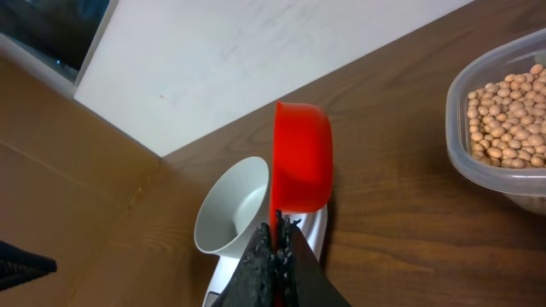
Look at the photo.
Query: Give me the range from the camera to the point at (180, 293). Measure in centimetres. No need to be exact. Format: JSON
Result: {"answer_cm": 42}
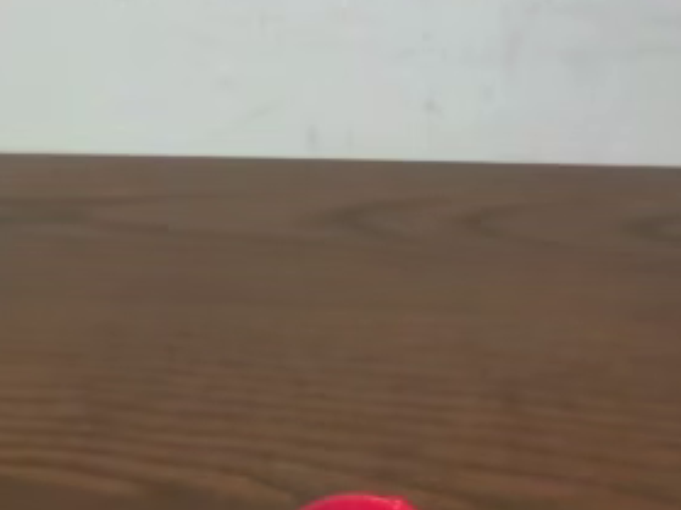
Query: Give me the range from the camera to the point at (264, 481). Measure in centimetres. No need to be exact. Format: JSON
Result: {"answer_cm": 32}
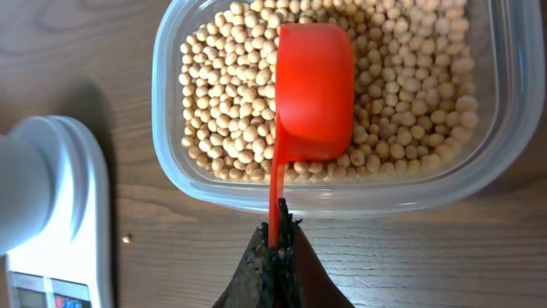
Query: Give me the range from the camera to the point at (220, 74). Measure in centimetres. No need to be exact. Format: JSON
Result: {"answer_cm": 15}
